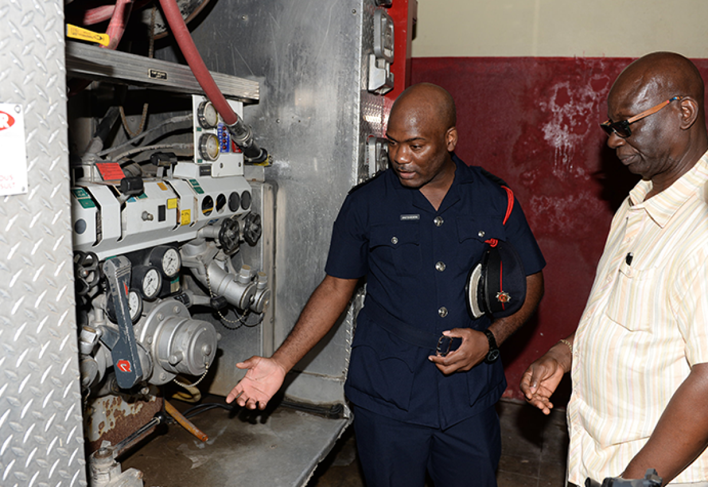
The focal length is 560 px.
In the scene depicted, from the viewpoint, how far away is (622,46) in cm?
334

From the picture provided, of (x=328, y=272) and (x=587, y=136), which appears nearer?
(x=328, y=272)

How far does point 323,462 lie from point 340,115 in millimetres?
1964

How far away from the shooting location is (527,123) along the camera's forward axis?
11.7 feet

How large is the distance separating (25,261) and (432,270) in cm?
133

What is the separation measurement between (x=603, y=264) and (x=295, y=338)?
3.70 feet

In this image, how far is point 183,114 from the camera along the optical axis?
9.97 ft

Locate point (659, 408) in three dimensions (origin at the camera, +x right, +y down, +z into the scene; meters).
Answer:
(0.77, 0.42, 1.41)

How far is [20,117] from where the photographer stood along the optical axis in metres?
1.16

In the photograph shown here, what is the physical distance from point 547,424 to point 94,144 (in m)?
3.16

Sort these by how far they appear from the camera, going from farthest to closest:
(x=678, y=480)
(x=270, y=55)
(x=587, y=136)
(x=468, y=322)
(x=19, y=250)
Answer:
(x=587, y=136) > (x=270, y=55) > (x=468, y=322) > (x=678, y=480) > (x=19, y=250)

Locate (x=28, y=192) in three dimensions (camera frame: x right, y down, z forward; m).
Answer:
(-0.69, -0.11, 1.19)

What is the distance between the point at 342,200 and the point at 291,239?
35 cm

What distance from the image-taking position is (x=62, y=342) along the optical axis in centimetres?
129

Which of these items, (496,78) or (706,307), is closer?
(706,307)

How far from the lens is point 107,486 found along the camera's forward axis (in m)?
1.98

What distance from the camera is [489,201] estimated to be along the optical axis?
2148mm

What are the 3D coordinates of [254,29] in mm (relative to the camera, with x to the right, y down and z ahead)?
(-487, -1050, 2723)

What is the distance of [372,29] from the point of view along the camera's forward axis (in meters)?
2.69

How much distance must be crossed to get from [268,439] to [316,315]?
0.86m

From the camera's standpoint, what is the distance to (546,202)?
3.61 meters

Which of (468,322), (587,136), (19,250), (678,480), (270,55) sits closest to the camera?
(19,250)
